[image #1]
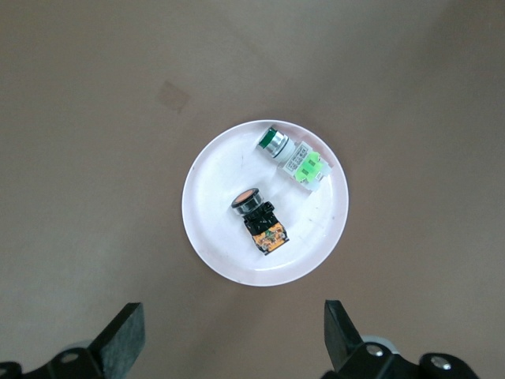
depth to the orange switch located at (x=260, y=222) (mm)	324
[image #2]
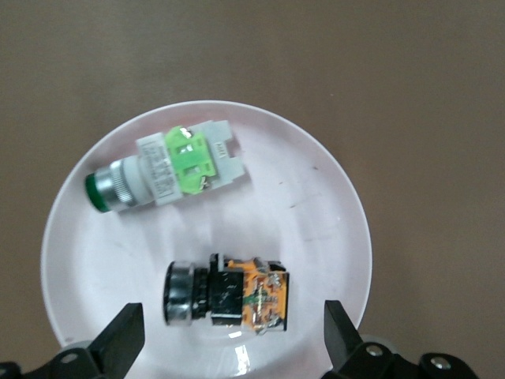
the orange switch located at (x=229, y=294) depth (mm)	162
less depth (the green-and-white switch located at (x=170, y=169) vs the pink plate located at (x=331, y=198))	green-and-white switch
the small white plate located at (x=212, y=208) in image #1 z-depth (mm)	341
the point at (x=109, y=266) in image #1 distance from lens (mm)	335
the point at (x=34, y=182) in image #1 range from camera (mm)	312
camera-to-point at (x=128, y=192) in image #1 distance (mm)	327
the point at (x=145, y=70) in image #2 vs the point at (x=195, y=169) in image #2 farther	point at (x=145, y=70) in image #2
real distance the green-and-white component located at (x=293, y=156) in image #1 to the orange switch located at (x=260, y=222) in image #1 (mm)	78
